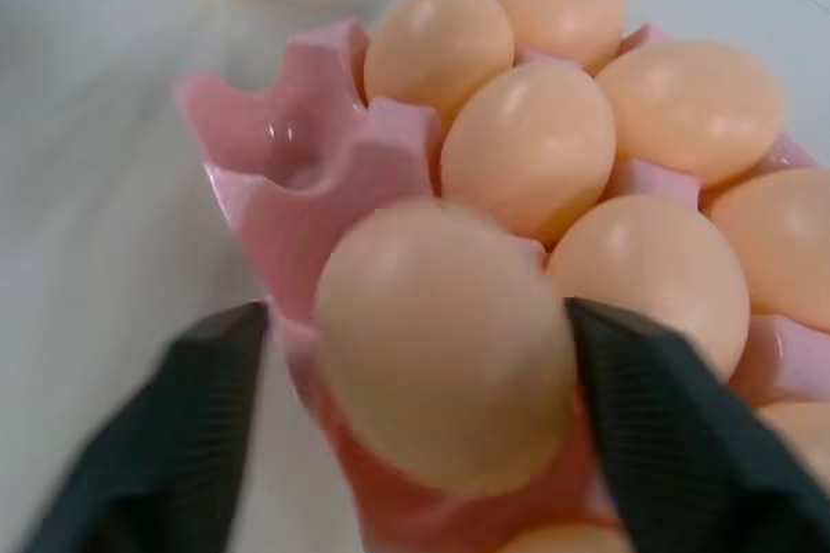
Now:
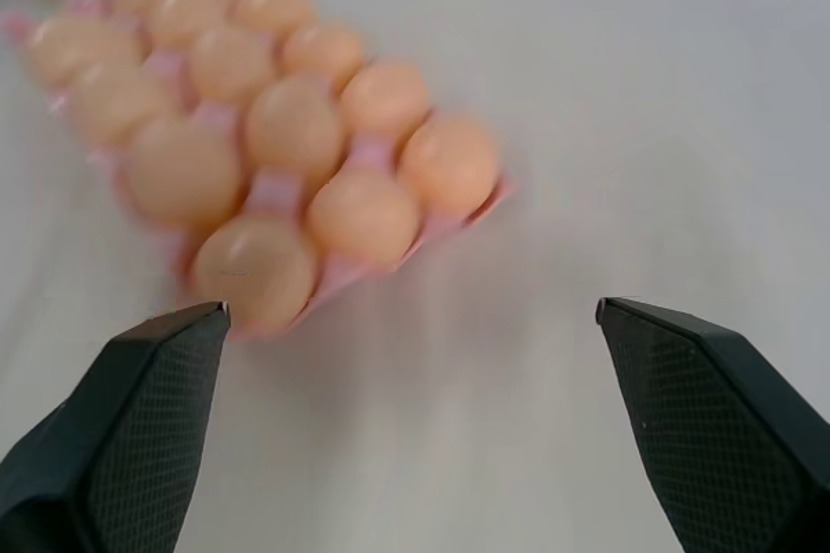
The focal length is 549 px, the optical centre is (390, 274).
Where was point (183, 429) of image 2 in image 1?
on the gripper
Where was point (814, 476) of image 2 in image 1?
on the gripper
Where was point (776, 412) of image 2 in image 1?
on the gripper
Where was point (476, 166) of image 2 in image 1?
out of view
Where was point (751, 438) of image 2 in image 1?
on the gripper
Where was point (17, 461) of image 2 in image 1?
on the gripper
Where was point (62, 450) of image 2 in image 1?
on the gripper
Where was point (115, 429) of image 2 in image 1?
on the gripper
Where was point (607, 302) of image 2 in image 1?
on the gripper
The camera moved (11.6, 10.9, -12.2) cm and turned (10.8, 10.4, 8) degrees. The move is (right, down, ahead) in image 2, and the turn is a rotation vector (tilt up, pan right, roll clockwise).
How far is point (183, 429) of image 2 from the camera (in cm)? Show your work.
Same point in image 1: it moves with the camera, so can't triangulate
Depth ≈ 7.9 cm
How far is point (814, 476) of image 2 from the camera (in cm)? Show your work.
Same point in image 1: it moves with the camera, so can't triangulate
Depth ≈ 5.5 cm
